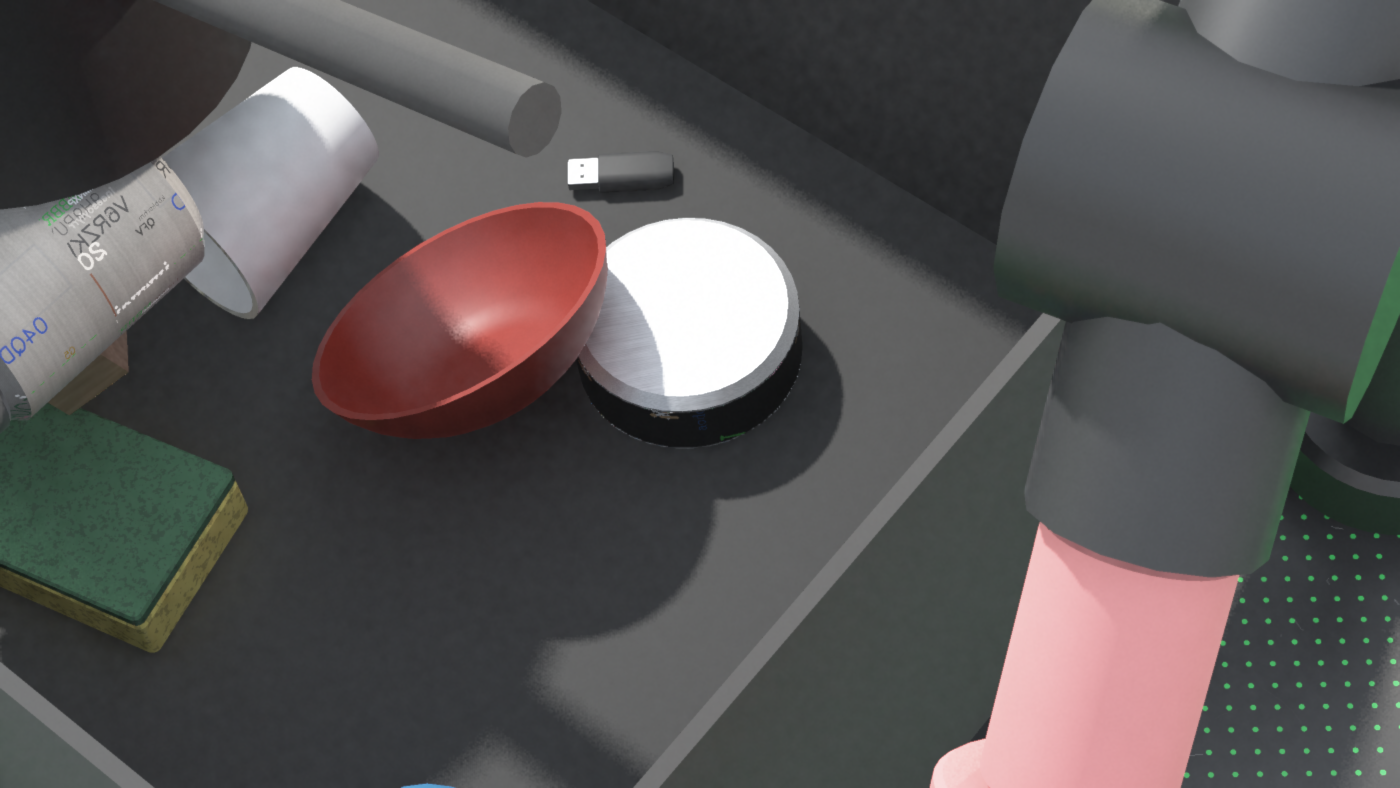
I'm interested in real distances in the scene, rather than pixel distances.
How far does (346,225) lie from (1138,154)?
0.59 meters

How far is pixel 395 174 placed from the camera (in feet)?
3.44

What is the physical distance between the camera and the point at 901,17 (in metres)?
0.94

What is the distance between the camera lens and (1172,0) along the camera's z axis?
82.3cm

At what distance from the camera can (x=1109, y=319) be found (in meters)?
0.51

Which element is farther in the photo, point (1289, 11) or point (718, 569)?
point (718, 569)

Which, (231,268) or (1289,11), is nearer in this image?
(1289,11)

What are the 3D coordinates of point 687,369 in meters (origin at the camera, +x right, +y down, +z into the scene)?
(-0.005, -0.009, 0.949)

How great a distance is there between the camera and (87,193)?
883 millimetres

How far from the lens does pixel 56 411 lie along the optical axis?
3.175 feet

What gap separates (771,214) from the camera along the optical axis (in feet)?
3.36

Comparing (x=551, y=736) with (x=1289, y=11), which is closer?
(x=1289, y=11)

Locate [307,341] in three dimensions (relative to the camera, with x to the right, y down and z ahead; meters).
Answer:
(-0.151, -0.020, 1.010)

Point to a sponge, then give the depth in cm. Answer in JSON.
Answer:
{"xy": [110, 522], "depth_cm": 94.1}

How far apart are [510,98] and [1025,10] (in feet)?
0.75

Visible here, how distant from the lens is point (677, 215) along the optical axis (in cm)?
102.8

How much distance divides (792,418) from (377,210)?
0.19 metres

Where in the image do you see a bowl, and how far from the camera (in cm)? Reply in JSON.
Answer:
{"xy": [467, 324], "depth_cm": 99.1}

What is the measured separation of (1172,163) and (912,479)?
0.758 ft
